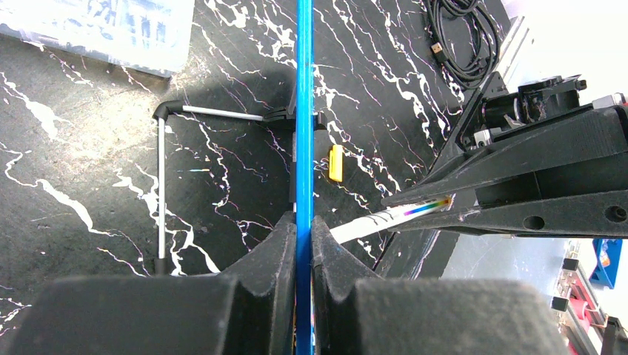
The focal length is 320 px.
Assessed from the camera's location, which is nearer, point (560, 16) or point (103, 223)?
point (103, 223)

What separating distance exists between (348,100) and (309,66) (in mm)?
279

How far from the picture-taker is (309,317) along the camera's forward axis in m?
0.12

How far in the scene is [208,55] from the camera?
0.30m

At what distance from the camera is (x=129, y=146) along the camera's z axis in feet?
0.85

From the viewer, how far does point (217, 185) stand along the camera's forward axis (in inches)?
11.81

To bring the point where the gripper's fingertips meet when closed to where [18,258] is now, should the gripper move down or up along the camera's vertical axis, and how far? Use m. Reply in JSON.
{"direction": "down", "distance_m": 0.036}

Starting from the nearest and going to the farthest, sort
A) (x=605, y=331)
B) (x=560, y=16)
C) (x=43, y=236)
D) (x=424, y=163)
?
(x=43, y=236)
(x=424, y=163)
(x=560, y=16)
(x=605, y=331)

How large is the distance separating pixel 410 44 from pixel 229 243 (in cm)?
38.3

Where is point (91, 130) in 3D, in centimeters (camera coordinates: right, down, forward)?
(-16.9, -3.9, 24.7)

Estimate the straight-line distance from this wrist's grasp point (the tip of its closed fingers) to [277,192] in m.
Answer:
0.19

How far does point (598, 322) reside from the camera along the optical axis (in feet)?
2.78

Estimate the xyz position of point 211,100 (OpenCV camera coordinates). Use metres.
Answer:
(-0.091, -0.075, 0.300)

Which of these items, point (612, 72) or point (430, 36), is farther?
point (612, 72)

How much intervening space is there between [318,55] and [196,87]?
0.15 m

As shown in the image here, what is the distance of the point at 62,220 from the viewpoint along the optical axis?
0.23 metres

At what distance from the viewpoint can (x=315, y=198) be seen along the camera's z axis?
36.1 centimetres

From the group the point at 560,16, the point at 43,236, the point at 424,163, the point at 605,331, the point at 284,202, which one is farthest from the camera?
the point at 605,331

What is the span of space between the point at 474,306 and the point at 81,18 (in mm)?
302

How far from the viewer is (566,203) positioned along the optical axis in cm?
15.8

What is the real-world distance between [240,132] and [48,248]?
0.18m

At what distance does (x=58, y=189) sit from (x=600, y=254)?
3.921 feet

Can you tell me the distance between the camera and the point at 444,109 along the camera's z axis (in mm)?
508

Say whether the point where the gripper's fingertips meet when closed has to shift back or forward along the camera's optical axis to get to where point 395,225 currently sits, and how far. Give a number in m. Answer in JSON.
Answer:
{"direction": "forward", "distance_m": 0.052}

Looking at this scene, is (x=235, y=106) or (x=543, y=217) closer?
(x=543, y=217)

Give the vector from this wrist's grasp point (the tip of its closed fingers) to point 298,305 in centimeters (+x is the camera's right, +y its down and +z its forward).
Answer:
(-0.1, 2.8, -3.2)

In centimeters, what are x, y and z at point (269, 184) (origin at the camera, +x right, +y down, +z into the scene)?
(-4.0, 0.4, 33.0)
